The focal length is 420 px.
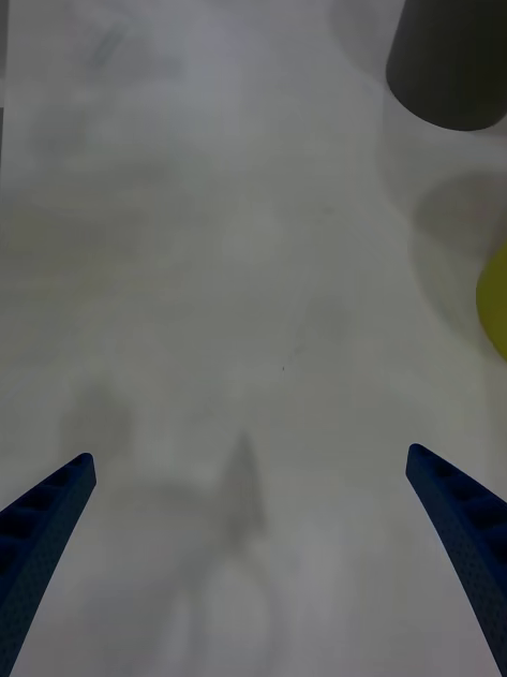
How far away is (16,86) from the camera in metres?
0.424

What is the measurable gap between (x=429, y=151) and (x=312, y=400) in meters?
0.315

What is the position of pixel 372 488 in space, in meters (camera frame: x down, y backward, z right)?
(0.116, -0.324, 0.092)

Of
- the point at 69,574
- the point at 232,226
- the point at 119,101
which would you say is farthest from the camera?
the point at 119,101

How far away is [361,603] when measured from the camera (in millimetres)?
293

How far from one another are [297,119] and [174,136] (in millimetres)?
136

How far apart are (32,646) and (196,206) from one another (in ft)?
1.166

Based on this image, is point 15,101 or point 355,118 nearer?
point 15,101

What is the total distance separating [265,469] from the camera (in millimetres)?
317

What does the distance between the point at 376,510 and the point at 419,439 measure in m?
0.069

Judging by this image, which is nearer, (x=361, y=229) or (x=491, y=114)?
(x=361, y=229)

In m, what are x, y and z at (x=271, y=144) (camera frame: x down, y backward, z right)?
(-0.202, -0.438, 0.019)

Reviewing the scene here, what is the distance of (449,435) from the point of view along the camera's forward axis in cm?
34.8

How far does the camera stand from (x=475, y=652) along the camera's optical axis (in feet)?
0.959

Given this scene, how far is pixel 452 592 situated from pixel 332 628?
0.310ft

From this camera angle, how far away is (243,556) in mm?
292

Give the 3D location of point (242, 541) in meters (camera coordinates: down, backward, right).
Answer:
(0.144, -0.296, -0.008)

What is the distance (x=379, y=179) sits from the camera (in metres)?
0.438

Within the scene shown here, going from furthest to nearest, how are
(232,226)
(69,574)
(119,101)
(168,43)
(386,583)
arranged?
(168,43)
(119,101)
(232,226)
(386,583)
(69,574)

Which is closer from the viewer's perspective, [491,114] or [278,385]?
[278,385]

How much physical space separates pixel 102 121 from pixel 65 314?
21.4 centimetres

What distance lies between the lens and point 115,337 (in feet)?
1.106

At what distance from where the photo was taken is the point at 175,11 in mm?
496
